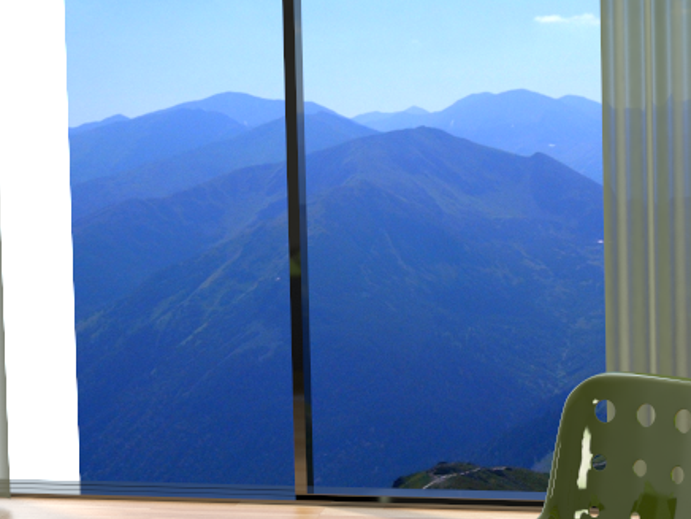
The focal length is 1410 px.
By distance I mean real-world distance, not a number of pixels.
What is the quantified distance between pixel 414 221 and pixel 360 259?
52cm

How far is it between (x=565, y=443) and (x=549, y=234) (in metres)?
8.09

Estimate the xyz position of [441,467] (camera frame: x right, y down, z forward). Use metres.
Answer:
(0.76, 1.64, 11.20)

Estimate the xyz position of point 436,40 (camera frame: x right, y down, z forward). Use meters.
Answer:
(0.71, -1.71, 10.96)

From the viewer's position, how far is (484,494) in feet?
16.2

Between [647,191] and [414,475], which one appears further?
[414,475]

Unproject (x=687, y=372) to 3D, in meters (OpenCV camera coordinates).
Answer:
(1.10, 0.36, 4.55)

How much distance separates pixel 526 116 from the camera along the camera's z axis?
35.7ft

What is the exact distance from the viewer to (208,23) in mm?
11003

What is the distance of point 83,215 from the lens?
10.8 meters

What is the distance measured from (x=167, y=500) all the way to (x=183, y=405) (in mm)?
6111

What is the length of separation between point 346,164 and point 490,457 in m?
2.58

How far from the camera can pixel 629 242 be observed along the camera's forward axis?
4.55 metres

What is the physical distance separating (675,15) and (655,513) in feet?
7.14

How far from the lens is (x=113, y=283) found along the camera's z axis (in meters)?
10.9

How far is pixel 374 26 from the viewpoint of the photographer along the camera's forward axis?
11.0 m

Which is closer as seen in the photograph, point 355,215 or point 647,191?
point 647,191

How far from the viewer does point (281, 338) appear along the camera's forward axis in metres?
11.2

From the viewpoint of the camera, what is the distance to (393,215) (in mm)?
11097

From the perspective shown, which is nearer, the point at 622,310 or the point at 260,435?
the point at 622,310

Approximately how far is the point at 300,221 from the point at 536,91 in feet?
20.4
